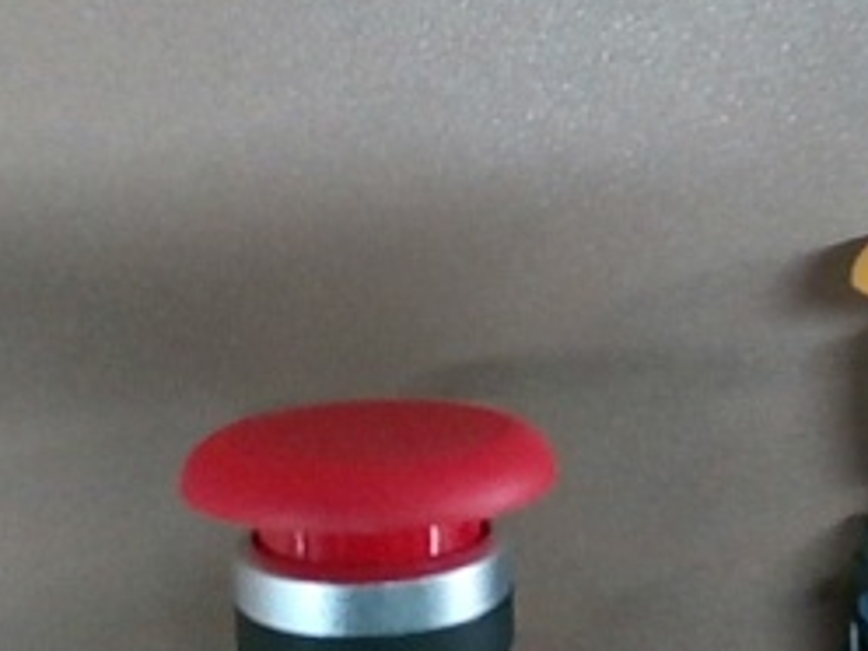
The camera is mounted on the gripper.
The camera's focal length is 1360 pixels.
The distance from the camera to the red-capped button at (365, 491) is 13cm.
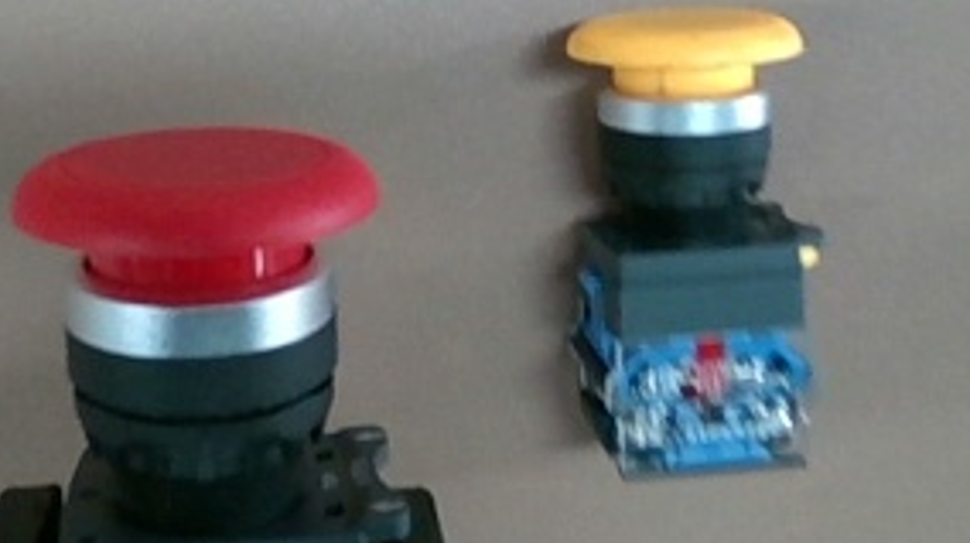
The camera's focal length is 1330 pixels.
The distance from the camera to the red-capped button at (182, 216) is 13cm.
